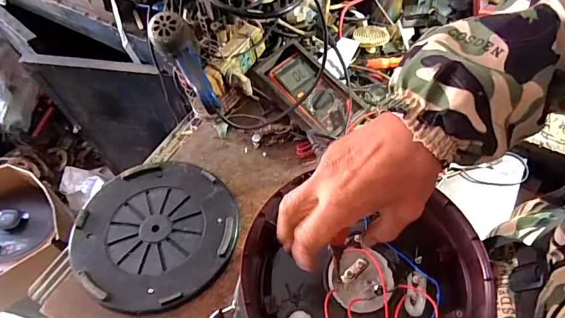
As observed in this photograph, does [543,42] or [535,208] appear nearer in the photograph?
[543,42]

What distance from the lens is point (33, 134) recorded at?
1613 mm

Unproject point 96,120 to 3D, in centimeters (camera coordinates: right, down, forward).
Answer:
(-52.6, -10.3, 112.8)

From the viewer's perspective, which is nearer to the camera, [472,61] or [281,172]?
[472,61]

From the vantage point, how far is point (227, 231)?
1.987 ft

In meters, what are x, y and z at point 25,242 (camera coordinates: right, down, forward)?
(-0.782, 0.261, 1.201)

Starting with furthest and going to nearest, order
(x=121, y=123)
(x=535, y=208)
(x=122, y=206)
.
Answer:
(x=121, y=123)
(x=122, y=206)
(x=535, y=208)

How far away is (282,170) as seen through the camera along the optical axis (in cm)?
68.5

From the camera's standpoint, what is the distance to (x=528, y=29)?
245 mm

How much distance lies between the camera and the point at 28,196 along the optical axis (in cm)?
129.0

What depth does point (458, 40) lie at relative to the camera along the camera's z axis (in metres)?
0.269

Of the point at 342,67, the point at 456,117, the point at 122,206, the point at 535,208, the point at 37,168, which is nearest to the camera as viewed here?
the point at 456,117

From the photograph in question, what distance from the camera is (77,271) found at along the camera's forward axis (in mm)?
579

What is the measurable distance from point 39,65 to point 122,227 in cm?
58.6

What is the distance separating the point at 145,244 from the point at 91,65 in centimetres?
56.1

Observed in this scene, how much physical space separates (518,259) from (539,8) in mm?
259

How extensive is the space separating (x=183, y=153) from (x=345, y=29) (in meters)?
0.436

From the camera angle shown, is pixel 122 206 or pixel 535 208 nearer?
pixel 535 208

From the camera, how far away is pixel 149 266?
586 mm

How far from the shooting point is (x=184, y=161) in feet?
2.300

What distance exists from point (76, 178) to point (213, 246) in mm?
1202

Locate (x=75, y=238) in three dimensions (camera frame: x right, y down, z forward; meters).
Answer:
(-0.331, 0.131, 0.624)

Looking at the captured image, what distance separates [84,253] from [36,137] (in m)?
1.240
